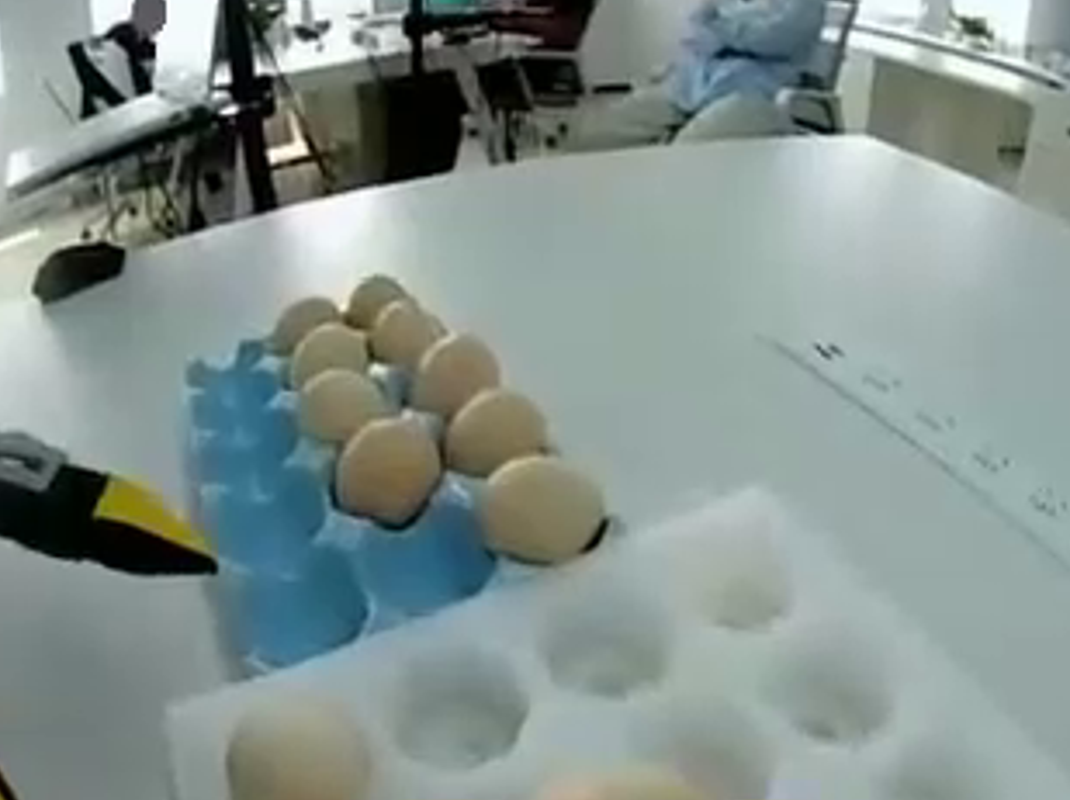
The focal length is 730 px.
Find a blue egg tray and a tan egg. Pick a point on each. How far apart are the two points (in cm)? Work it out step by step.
Blue egg tray: pixel (316, 576), depth ~ 25.3 cm
Tan egg: pixel (386, 465), depth ~ 27.1 cm
Difference in the image plane ~ 4.7 cm
Depth difference = 27.1 - 25.3 = 1.8 cm
Distance = sqrt(difference in the image plane**2 + depth difference**2) = sqrt(4.7**2 + 1.8**2) = 5.0 cm
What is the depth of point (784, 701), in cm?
21.6
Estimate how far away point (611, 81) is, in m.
4.219
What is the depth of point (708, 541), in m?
0.267
